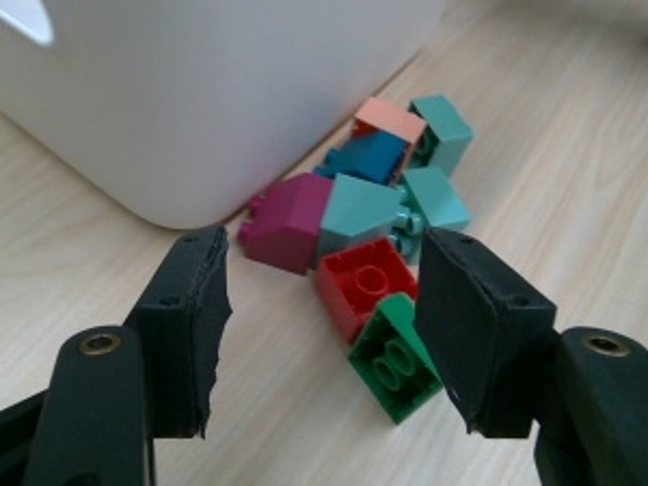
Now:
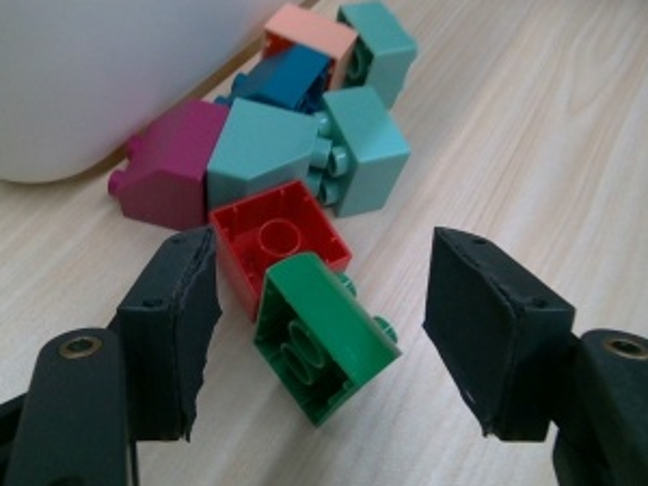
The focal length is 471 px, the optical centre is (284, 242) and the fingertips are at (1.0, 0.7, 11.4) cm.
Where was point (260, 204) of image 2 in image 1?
[356, 254]
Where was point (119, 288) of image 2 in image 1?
[242, 316]
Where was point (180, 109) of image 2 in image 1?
[296, 179]
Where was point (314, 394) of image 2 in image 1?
[398, 397]
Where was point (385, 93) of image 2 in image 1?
[448, 170]
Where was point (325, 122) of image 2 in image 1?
[404, 192]
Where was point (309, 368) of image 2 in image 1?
[399, 376]
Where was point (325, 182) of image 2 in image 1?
[400, 237]
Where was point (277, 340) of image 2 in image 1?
[370, 356]
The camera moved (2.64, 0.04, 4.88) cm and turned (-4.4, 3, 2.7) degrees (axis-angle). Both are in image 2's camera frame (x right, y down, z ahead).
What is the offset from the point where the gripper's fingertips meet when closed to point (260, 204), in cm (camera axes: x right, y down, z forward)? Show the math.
In image 1: (356, 254)
Lens distortion: small
With the camera's turn undone = (356, 254) rotated by (4.4, -3, -2.7) degrees = (331, 215)
Shift in x = 331 - 260 = 71 px
Pixels from centre = 331 - 284 = 47 px
Depth = (focal length · move right - pixels from centre · move ahead) / shift = (471 · 2.64 - 47 · 4.88) / 71 = (1243.44 - 229.36) / 71 = 1014.08 / 71 = 14.3 cm
Right of the camera = (x - centre x) · depth / focal length = (260 - 284) · 14.3 / 471 = -0.7 cm
Down from the camera = (y - centre y) · depth / focal length = (204 - 242) · 14.3 / 471 = -1.2 cm
From the fingertips = (right, down, depth) - fingertips = (-0.7, -1.2, 14.3) - (1.0, 0.7, 11.4) = (-1.7, -1.9, 2.9) cm
Between the fingers? no
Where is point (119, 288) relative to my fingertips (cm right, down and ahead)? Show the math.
In image 1: (242, 316)
Lens distortion: small
With the camera's turn undone = (242, 316) rotated by (4.4, -3, -2.7) degrees = (220, 282)
Shift in x = 220 - 119 = 101 px
Pixels from centre = 220 - 284 = -64 px
Depth = (focal length · move right - pixels from centre · move ahead) / shift = (471 · 2.64 - (-64) · 4.88) / 101 = (1243.44 - (-312.32)) / 101 = 1555.76 / 101 = 15.4 cm
Right of the camera = (x - centre x) · depth / focal length = (119 - 284) · 15.4 / 471 = -5.4 cm
Down from the camera = (y - centre y) · depth / focal length = (288 - 242) · 15.4 / 471 = 1.5 cm
From the fingertips = (right, down, depth) - fingertips = (-5.4, 1.5, 15.4) - (1.0, 0.7, 11.4) = (-6.4, 0.8, 4.0) cm
Between the fingers? no
